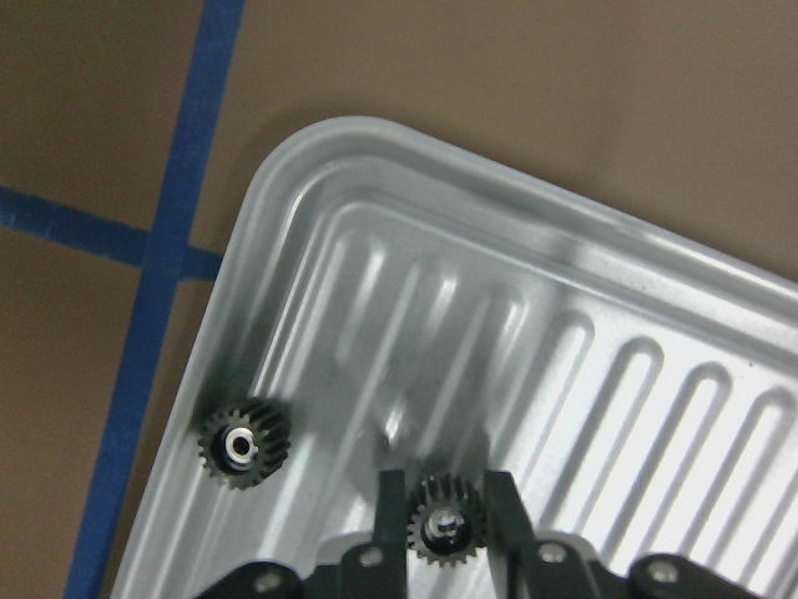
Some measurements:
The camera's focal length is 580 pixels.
Width across the small black bearing gear at (245, 443), please. Answer in cm.
2.2 centimeters
Checking: how far is the ribbed silver tray at (447, 312) from the small black bearing gear at (245, 443) (cm)?
6.3 centimeters
depth of the ribbed silver tray
Answer in cm.
15.5 centimeters
Checking: how far is the small black bearing gear at (245, 443) from my camera right now (cm)?
15.2 centimeters
